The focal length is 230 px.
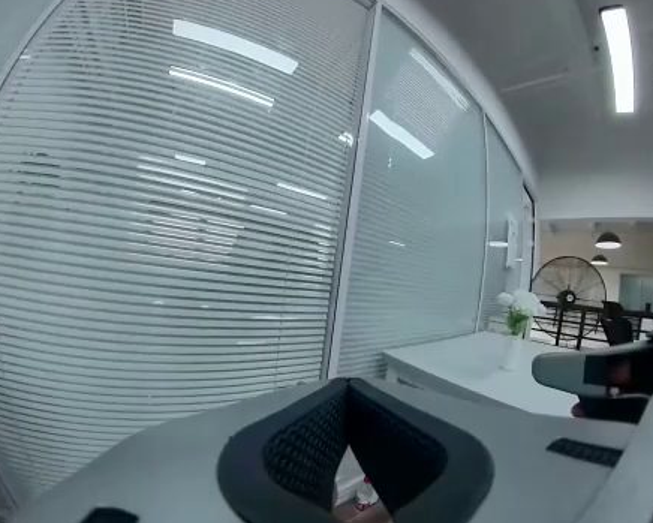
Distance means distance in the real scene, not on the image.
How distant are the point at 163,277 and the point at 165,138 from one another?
0.291 metres

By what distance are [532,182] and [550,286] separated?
1.161 metres

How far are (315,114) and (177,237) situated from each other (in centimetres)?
47.2

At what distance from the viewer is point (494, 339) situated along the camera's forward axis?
0.922 m

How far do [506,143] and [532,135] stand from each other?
1.099 metres

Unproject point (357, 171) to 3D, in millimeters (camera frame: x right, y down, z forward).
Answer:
(87, -266, 638)

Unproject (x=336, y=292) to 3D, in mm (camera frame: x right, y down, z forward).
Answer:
(26, 87, 621)

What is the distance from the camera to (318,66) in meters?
0.566

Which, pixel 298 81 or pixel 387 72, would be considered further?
pixel 387 72

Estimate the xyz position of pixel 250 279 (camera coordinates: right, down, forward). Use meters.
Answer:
(-0.176, 0.041, 0.517)

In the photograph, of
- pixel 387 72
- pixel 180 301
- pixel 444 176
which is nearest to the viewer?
pixel 180 301

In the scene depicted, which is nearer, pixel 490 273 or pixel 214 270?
pixel 214 270

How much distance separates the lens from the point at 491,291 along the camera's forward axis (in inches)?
45.68

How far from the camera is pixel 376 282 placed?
2.272 ft

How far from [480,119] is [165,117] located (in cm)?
157.3

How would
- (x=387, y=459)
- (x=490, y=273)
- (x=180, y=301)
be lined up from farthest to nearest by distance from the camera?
(x=490, y=273) > (x=180, y=301) > (x=387, y=459)

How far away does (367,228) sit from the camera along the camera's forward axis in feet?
2.188

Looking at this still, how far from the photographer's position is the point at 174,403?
0.420m

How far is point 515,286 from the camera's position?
4.749 ft

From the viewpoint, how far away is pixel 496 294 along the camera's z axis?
120.5cm

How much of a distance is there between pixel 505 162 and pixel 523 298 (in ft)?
4.442

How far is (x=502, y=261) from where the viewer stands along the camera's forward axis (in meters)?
1.246

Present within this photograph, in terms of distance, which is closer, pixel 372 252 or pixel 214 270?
pixel 214 270
